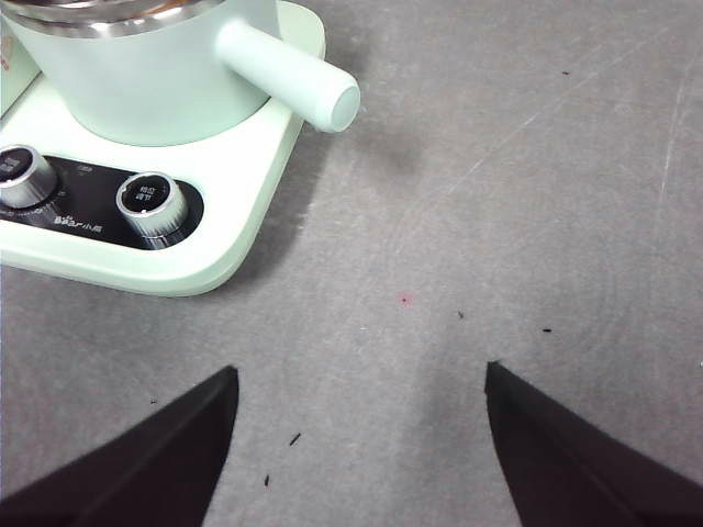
Question: pointing at the lid: required horizontal and vertical move
Answer: left by 5.4 in, then up by 3.8 in

Question: Tell me whether the jaws would still fall short of the lid once pushed 3.1 in along their axis. (Y/N)
Answer: Y

